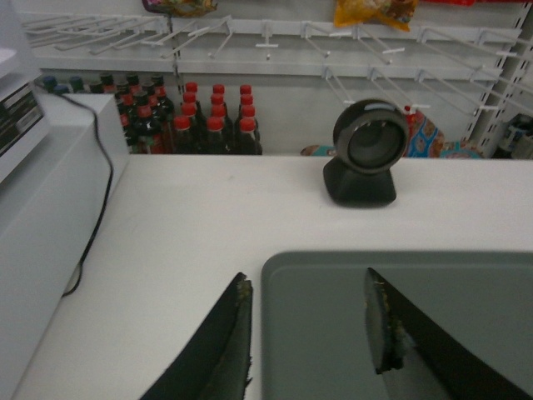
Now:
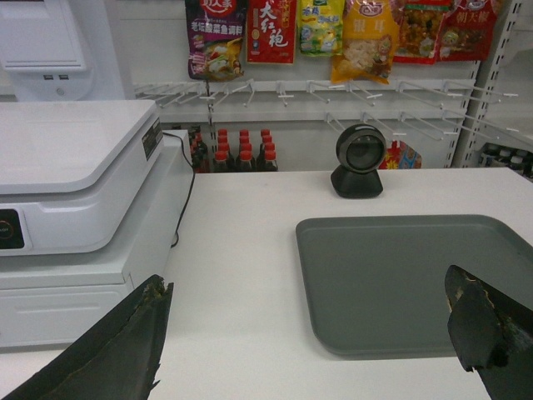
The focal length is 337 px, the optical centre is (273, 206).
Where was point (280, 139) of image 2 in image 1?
[265, 97]
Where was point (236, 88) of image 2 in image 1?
[207, 28]
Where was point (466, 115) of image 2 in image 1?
[500, 77]
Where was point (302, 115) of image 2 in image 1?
[294, 68]
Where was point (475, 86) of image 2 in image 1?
[520, 38]
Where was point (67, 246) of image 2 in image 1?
out of view
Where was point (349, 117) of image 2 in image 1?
[353, 73]
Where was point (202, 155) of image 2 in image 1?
[166, 115]
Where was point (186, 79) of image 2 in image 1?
[141, 12]
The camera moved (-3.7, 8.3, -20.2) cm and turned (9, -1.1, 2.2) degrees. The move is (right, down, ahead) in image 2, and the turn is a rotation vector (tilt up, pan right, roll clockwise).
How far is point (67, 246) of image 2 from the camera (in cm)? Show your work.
In image 1: out of view, so can't triangulate
Estimated depth ≈ 29.7 cm
